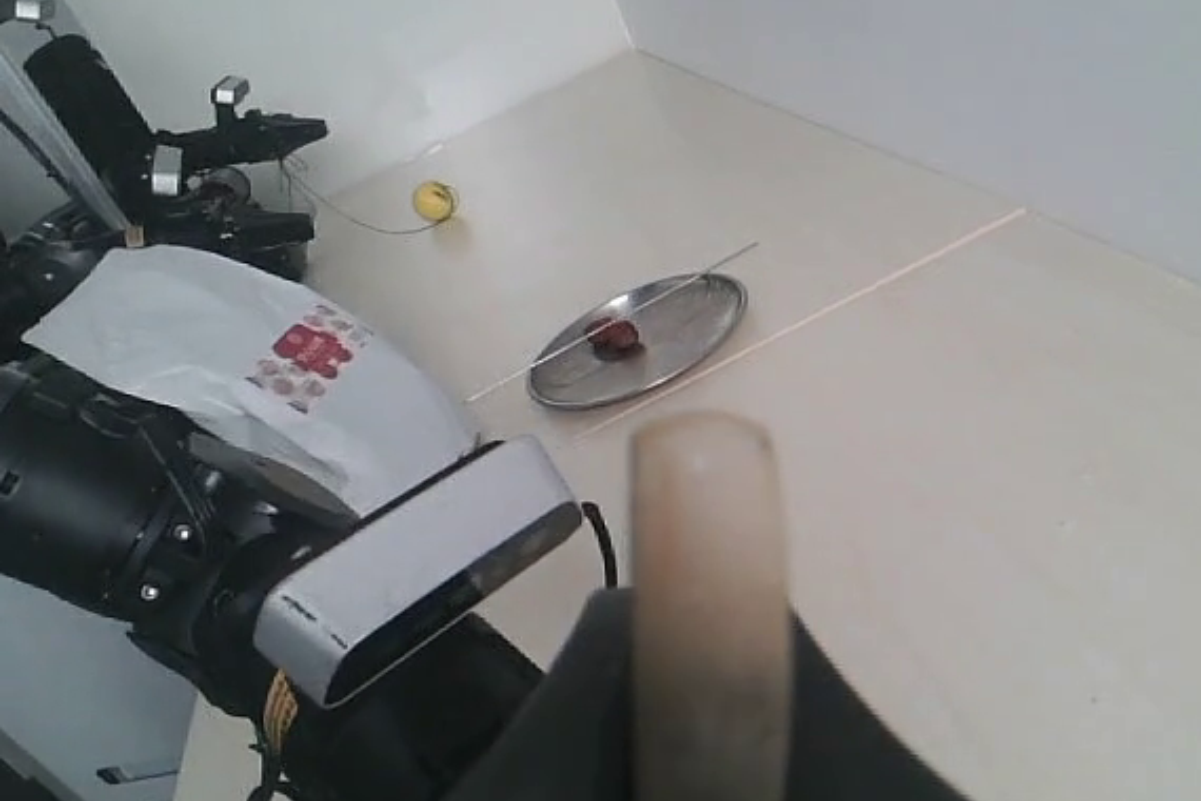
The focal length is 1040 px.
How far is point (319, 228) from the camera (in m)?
1.743
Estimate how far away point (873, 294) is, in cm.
78.6
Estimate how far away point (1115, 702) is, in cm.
42.7
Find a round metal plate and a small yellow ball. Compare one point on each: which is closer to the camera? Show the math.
Round metal plate: at (690, 315), depth ≈ 87.2 cm
Small yellow ball: at (432, 199), depth ≈ 149.0 cm
Comparison: 87.2 < 149.0
Closer to the camera: round metal plate
